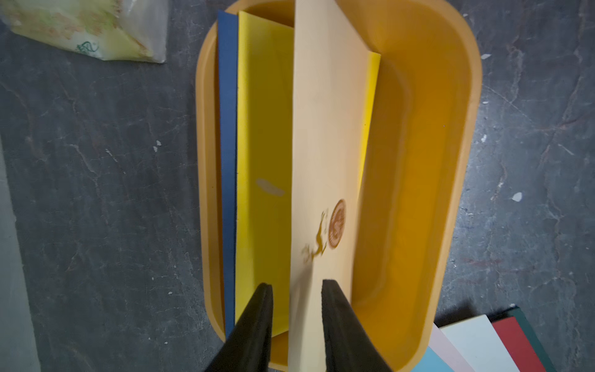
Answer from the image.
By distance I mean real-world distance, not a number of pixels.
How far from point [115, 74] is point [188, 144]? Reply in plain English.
Looks like 0.098 m.

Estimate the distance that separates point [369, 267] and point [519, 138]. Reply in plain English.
Close to 0.156 m.

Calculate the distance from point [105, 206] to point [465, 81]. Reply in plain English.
0.344 m

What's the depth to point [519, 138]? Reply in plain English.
Roughly 0.167 m from the viewpoint.

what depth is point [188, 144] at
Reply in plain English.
Roughly 0.211 m.

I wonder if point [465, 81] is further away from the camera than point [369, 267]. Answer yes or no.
no

